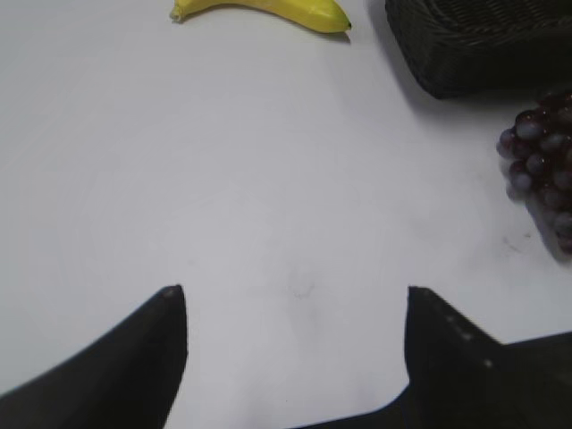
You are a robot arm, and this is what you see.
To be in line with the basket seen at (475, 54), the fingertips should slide 14.8 cm to the right.
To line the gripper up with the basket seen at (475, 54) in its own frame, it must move 5.9 cm up.
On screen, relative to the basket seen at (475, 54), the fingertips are lower.
